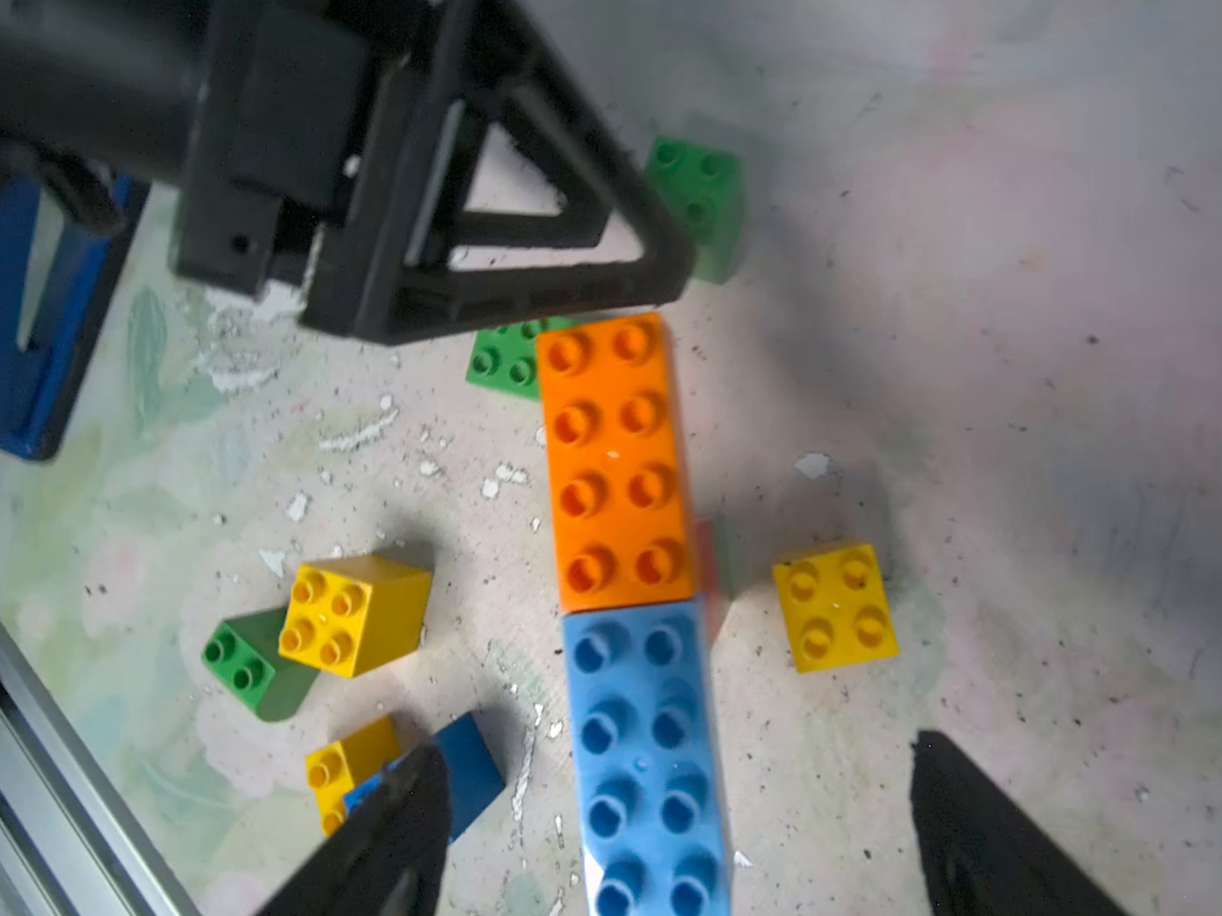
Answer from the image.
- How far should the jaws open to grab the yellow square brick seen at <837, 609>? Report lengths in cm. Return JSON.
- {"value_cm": 3.2}
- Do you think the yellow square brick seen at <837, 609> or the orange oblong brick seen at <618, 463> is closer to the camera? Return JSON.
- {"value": "orange oblong brick"}
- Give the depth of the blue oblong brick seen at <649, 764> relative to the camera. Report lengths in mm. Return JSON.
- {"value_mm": 131}
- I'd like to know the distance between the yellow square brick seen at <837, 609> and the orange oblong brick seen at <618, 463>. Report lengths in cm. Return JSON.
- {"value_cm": 9.1}
